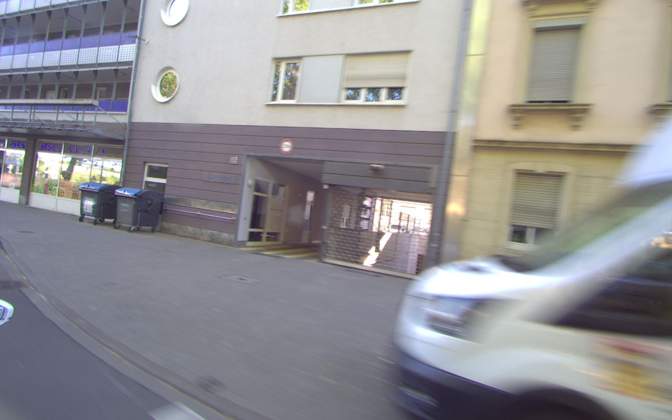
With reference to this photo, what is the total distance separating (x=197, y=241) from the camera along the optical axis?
38.7 feet

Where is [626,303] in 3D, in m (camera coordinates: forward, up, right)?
(1.67, -0.39, 1.40)

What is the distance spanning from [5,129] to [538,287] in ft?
65.6

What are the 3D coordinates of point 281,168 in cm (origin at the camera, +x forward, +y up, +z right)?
(1322, 189, -214)

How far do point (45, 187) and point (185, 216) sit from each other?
27.9ft

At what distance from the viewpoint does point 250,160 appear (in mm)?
11420

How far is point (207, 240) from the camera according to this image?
1165 centimetres

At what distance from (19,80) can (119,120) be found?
1045 cm

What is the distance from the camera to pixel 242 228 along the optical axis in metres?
11.4

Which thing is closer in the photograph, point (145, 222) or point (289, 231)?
point (145, 222)

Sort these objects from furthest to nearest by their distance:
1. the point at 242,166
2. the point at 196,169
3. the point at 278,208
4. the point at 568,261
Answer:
the point at 278,208
the point at 196,169
the point at 242,166
the point at 568,261

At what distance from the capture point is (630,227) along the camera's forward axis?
6.01ft

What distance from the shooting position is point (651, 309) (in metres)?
1.76

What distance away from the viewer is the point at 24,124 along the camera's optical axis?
52.5ft

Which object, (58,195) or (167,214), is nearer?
(167,214)

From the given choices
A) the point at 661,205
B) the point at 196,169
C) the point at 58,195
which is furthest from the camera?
the point at 58,195

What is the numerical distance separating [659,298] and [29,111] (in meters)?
21.9

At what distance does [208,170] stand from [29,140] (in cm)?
1069

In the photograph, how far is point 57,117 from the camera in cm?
1516

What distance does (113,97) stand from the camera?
1395 centimetres

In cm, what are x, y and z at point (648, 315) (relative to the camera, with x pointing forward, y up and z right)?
(183, -49, 165)

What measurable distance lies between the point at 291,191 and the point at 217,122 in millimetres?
3890
